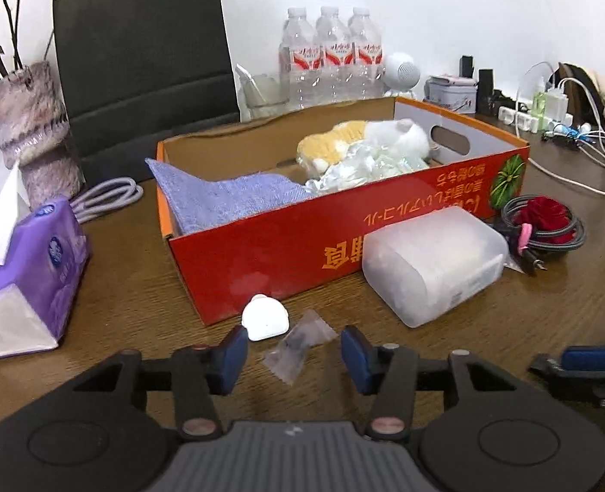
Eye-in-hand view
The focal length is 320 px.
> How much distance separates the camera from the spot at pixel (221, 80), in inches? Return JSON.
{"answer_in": 16.3}
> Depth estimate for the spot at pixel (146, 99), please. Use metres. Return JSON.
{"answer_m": 0.387}
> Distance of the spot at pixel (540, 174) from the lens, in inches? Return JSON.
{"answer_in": 14.2}
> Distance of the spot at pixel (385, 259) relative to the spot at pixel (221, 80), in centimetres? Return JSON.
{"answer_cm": 37.2}
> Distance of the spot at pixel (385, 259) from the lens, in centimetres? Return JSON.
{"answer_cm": 19.2}
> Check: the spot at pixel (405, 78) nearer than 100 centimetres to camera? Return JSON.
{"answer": true}
